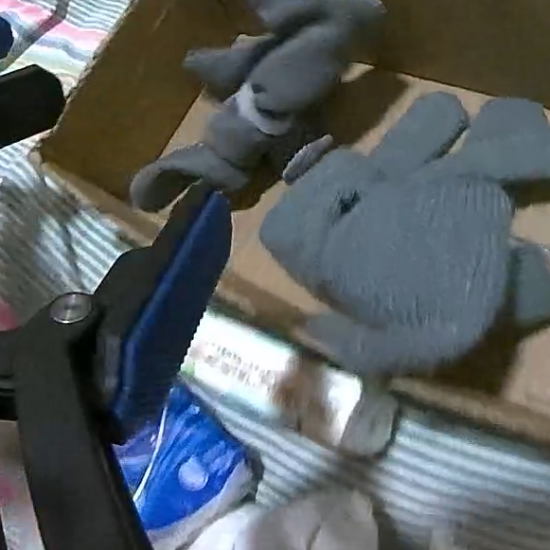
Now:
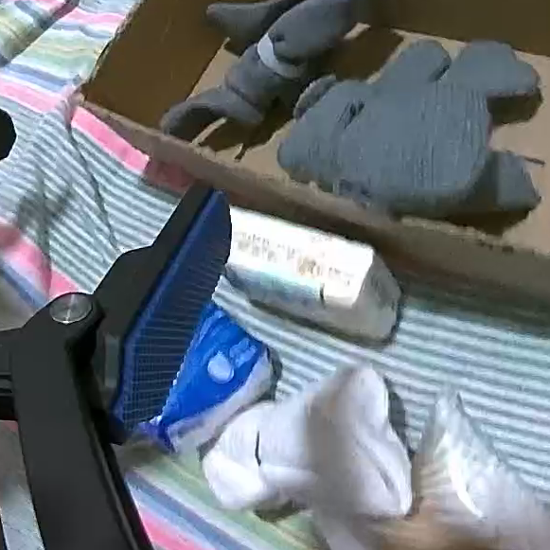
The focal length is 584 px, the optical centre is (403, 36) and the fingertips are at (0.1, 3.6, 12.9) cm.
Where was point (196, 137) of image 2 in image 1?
[165, 207]
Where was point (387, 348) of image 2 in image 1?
[380, 464]
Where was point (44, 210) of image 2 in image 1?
[17, 264]
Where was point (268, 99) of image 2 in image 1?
[253, 158]
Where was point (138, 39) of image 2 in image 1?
[107, 82]
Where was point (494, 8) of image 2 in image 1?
[524, 60]
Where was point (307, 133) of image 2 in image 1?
[291, 221]
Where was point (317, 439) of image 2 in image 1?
out of view
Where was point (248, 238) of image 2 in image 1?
[217, 350]
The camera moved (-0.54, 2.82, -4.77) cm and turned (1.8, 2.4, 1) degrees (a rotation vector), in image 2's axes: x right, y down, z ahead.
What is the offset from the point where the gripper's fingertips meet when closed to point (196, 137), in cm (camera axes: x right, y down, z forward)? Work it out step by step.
Match in image 1: (165, 207)
Lens distortion: too large to triangulate
Depth by eye ≈ 27.2 cm
Right of the camera ≈ -10.2 cm
Down from the camera ≈ 5.0 cm
From the fingertips = (right, down, depth) - fingertips = (-10.2, 5.0, 27.2) - (0.1, 3.6, 12.9) = (-10.3, 1.4, 14.3) cm
Would the fingertips close on that exact spot? no
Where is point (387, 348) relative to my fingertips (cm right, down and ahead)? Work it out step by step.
Match in image 1: (380, 464)
Lens distortion: too large to triangulate
Depth by eye ≈ 19.7 cm
Right of the camera ≈ -0.6 cm
Down from the camera ≈ 11.7 cm
From the fingertips = (right, down, depth) - fingertips = (-0.6, 11.7, 19.7) - (0.1, 3.6, 12.9) = (-0.7, 8.1, 6.8) cm
Would the fingertips close on that exact spot? no
